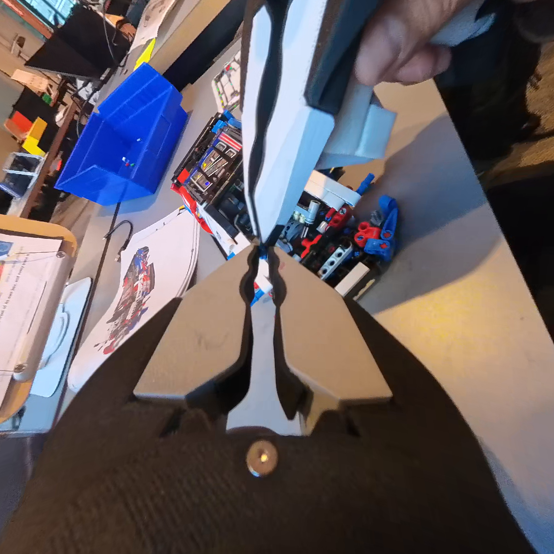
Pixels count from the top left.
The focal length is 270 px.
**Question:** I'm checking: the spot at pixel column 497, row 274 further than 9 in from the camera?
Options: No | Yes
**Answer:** No

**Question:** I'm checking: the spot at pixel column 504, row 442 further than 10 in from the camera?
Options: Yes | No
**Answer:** No

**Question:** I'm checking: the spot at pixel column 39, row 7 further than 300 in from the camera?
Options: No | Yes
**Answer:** No

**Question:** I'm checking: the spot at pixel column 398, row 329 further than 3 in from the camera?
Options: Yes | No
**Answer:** Yes

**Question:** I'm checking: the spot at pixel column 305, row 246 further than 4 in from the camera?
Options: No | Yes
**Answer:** Yes

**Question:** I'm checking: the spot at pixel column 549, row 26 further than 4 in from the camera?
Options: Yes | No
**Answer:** Yes

